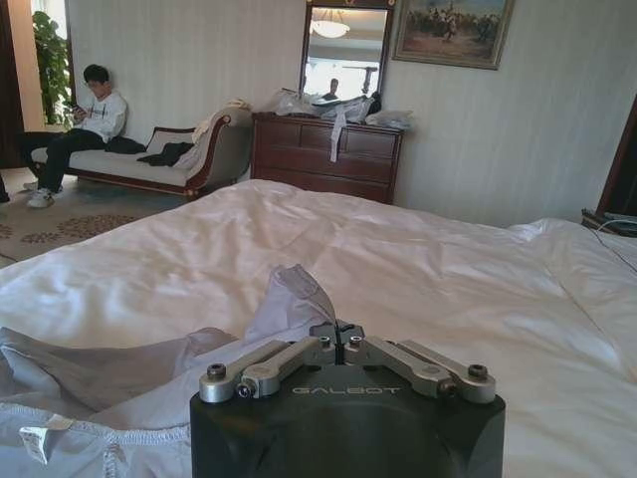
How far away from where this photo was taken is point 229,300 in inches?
25.08

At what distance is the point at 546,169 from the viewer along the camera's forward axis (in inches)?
120.84

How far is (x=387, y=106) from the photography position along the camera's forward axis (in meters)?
3.236

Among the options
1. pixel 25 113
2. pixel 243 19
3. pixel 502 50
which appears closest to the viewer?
pixel 502 50

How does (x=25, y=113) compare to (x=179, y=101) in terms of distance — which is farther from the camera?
(x=25, y=113)

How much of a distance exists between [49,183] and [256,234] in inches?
123.64

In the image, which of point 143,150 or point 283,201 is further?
point 143,150

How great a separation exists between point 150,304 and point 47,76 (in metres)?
5.681

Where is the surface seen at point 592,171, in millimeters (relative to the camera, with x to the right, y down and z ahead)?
(2155, -541, 2990)

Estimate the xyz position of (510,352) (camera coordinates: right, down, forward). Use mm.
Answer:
(292, 165, 577)

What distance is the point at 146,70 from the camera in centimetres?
369.2

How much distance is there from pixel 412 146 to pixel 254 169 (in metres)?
1.336

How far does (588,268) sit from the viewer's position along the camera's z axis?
89.3 centimetres

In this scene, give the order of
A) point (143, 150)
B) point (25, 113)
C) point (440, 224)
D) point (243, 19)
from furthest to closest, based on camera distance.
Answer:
1. point (25, 113)
2. point (143, 150)
3. point (243, 19)
4. point (440, 224)

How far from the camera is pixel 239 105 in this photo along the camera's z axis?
2951 mm

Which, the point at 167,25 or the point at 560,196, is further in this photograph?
the point at 167,25

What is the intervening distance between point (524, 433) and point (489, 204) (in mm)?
3127

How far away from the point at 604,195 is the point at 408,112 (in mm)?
1623

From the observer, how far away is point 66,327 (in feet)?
1.739

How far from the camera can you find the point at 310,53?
3.223m

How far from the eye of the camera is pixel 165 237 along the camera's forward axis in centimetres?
89.6

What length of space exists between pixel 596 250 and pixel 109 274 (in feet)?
3.732

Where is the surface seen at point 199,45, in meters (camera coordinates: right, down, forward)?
(-1.034, -1.774, 3.497)
